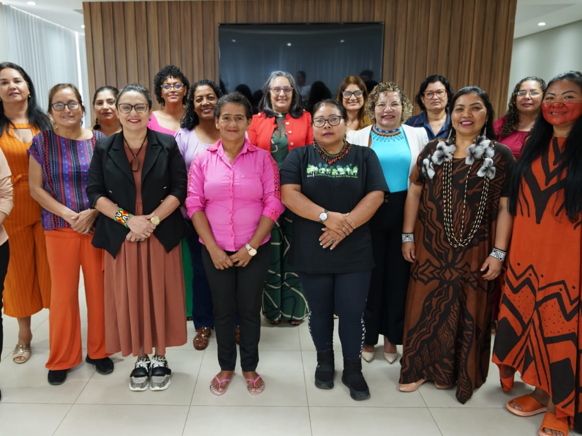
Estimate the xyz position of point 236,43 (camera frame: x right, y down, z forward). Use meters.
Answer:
(-0.63, -2.00, 5.18)

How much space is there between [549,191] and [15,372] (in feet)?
10.6

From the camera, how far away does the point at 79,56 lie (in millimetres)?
7992

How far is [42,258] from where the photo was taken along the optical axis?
2.88 m

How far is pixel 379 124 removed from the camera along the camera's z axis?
2.86 metres

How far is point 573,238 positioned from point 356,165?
106 cm

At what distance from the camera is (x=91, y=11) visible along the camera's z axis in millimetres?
5065

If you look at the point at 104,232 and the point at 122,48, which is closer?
the point at 104,232

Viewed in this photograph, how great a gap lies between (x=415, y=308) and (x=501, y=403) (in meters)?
0.71

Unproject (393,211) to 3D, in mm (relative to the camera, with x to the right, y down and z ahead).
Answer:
(603, -38, 2746)

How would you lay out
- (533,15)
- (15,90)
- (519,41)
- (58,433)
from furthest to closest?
(519,41), (533,15), (15,90), (58,433)

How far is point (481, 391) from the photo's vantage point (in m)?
2.76

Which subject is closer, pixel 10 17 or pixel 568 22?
pixel 10 17

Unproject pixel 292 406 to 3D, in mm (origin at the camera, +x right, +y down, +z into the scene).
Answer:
(8, 1051, 2533)

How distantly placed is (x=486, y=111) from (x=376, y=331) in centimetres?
152

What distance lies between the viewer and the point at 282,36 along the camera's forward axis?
17.1ft

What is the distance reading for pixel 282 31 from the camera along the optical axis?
17.0 feet

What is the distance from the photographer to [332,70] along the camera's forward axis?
535 cm

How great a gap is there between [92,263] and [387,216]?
177 cm

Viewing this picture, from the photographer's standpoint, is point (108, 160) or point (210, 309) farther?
point (210, 309)

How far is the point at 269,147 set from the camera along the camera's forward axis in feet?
10.1

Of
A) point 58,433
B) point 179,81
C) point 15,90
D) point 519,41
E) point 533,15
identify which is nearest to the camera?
point 58,433

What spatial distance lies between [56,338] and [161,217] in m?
1.06
